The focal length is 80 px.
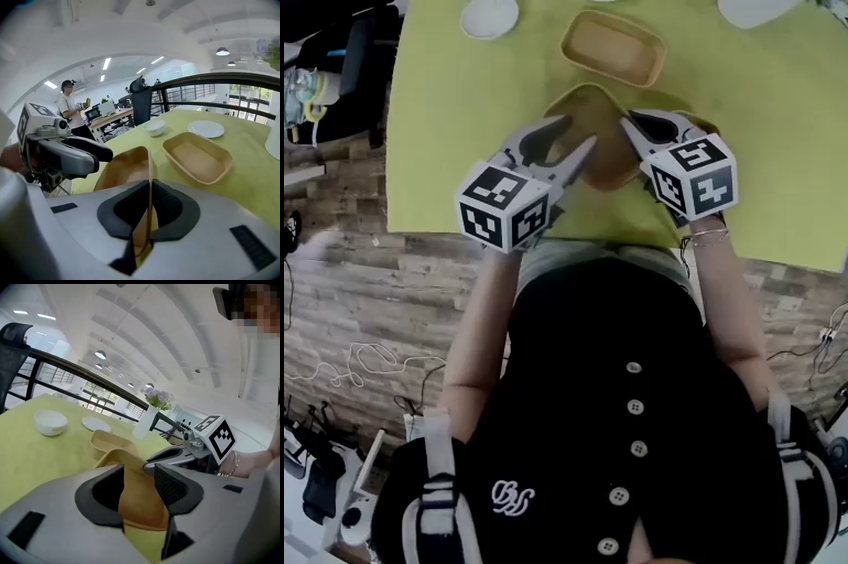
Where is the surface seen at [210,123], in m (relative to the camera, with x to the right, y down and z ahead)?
(0.306, -0.070, 0.277)

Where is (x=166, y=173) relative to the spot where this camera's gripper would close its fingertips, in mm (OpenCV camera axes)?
(57, 36, 83)

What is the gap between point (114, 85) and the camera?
4.23 metres

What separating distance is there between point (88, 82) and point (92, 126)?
447.0cm

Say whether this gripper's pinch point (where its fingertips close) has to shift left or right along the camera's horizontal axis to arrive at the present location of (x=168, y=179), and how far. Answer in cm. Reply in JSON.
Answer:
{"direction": "right", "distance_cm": 5.6}

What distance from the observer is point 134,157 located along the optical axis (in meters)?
0.17

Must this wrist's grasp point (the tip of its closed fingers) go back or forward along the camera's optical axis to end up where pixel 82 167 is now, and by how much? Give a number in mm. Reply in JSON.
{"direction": "back", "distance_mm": 21}

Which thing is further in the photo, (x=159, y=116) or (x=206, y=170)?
(x=159, y=116)

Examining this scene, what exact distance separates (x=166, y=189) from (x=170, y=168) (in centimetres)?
13.4

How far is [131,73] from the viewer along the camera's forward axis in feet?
13.68

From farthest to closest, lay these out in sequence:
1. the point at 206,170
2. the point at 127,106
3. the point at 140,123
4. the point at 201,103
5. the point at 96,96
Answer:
the point at 96,96
the point at 127,106
the point at 140,123
the point at 201,103
the point at 206,170

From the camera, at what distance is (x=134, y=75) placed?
13.978ft

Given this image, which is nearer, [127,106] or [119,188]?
[119,188]

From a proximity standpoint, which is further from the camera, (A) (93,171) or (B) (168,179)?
(B) (168,179)

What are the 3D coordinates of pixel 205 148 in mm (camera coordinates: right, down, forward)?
(183, 26, 189)

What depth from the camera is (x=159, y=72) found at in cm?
386.1

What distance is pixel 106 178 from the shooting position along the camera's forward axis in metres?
0.17

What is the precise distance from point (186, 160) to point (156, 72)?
5579 mm

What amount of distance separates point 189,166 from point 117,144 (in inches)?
13.18

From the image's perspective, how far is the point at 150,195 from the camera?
99 millimetres

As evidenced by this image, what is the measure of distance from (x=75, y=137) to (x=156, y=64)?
5731mm

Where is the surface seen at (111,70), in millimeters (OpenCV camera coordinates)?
(-1726, -3910, 3770)

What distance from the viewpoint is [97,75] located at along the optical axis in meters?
3.72

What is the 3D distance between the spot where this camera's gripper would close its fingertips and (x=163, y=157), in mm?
144

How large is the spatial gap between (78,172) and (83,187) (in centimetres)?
23.2

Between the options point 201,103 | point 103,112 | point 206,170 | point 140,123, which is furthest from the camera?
point 103,112

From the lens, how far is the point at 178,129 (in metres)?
0.34
